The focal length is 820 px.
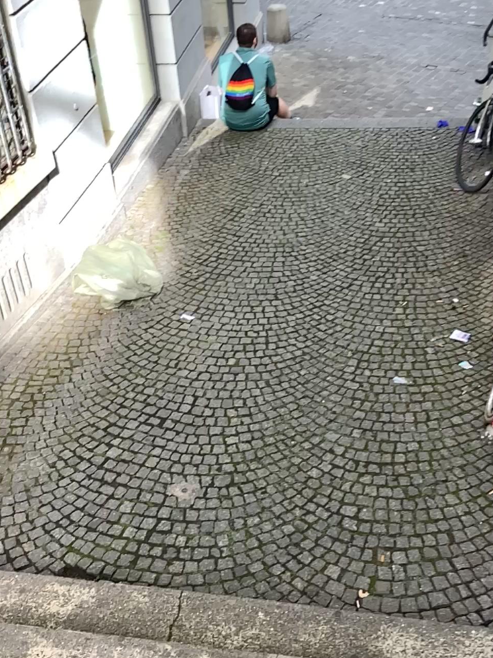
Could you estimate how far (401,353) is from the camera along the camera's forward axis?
449 centimetres

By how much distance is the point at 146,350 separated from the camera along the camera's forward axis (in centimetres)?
461

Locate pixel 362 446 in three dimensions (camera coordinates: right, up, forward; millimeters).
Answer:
(554, -560, 3865)

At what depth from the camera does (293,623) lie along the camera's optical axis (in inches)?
112

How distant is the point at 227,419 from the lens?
13.4 feet

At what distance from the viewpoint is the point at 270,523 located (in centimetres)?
347

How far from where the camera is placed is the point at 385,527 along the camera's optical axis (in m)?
3.42

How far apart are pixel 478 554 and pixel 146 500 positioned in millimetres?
1437

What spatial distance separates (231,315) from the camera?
192 inches

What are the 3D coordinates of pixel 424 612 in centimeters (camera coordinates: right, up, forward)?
(66, -104, 296)

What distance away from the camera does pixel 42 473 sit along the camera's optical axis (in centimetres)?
379

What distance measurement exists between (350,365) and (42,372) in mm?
1668

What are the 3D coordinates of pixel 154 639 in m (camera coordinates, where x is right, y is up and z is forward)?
(-0.31, -1.03, 2.71)

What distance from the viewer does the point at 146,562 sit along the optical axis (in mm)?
3304
